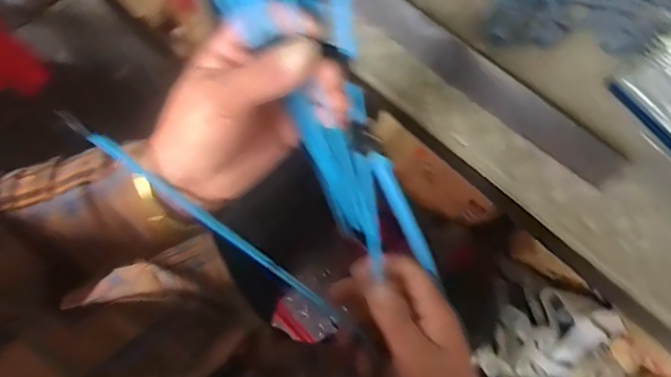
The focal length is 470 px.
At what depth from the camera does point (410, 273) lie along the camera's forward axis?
1.068ft

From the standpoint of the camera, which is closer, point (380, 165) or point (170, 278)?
point (380, 165)

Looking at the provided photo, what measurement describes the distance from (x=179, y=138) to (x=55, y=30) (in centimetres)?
133.9

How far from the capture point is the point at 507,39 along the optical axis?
1.488 ft

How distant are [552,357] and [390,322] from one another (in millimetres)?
733

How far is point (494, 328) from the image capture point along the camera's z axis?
0.96 meters

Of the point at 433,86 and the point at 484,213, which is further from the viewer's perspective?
the point at 484,213

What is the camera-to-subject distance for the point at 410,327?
0.31 m

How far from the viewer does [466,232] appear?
3.347 feet

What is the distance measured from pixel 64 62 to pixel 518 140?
136.7 centimetres

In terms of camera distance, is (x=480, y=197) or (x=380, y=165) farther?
(x=480, y=197)

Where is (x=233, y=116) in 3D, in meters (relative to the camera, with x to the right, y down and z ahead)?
(-0.054, -0.038, 0.250)

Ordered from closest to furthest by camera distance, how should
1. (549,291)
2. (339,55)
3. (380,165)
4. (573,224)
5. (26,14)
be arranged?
(339,55), (380,165), (573,224), (549,291), (26,14)

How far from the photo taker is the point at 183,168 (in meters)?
0.27

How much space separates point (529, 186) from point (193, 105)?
0.30 m

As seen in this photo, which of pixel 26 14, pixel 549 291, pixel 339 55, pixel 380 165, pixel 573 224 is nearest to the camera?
pixel 339 55

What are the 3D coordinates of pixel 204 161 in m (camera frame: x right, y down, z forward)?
(-0.073, -0.015, 0.263)

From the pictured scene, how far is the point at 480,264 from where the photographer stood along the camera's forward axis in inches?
39.44

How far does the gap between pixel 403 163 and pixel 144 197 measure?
2.644ft

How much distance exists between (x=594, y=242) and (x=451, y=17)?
28.6 cm

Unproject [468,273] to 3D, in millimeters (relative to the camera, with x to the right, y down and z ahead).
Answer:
(286, 182, 1015)

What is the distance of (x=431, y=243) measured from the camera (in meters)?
1.05

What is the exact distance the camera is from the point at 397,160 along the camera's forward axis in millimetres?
1037
